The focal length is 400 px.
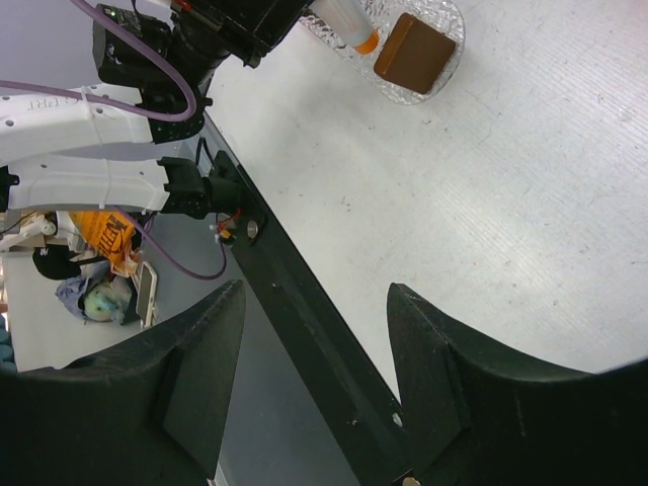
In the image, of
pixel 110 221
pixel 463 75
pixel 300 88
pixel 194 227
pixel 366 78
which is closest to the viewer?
pixel 463 75

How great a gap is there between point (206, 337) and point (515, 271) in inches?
13.89

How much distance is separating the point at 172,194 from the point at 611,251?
1.788ft

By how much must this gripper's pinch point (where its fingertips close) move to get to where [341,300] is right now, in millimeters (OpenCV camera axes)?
(30, 62, 401)

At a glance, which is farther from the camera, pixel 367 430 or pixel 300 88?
pixel 300 88

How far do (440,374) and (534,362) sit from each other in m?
0.02

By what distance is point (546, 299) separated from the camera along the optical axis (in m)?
0.36

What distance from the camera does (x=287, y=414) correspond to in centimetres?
64.8

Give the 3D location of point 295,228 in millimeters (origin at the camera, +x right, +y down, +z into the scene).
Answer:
(-41, -21, 617)

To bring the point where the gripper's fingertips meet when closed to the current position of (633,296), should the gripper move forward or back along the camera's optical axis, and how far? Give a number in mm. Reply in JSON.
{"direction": "forward", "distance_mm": 165}

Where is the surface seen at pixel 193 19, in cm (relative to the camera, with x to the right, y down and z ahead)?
(-11.2, -19.5, 34.7)

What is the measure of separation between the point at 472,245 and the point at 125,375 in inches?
15.53

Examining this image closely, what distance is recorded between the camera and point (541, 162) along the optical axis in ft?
1.18

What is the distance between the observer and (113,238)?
3.413 ft

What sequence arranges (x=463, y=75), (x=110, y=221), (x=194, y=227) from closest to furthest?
1. (x=463, y=75)
2. (x=194, y=227)
3. (x=110, y=221)

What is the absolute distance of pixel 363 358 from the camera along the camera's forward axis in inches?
20.65

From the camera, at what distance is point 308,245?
59.7cm

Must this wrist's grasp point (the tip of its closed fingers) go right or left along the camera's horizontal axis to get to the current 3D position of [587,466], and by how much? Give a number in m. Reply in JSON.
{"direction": "right", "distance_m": 0.032}

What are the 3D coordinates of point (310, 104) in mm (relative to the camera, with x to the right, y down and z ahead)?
(-17, -200, 582)

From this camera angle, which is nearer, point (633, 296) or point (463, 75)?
point (633, 296)

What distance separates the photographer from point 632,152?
0.31 meters

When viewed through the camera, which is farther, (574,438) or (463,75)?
(463,75)

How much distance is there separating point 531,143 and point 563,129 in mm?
28

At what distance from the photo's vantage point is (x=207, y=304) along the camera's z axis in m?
0.12

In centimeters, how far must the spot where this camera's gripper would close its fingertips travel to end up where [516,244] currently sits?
29.7

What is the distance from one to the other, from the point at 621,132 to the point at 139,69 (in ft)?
1.44

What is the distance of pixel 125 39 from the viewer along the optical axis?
360 mm
